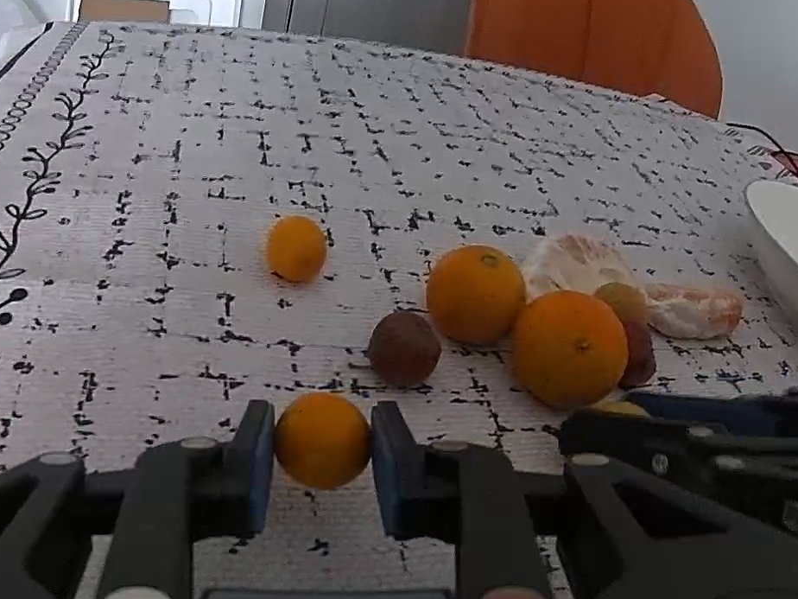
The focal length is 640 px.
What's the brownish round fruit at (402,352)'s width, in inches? Approximately 0.9 in.
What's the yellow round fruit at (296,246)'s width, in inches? Approximately 0.9 in.
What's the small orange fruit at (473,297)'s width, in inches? Approximately 1.5 in.
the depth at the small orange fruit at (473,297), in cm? Approximately 22.5 cm.
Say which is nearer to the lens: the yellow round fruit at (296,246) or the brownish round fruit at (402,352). The brownish round fruit.
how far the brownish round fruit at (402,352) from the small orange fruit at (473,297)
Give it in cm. Approximately 3.7 cm.
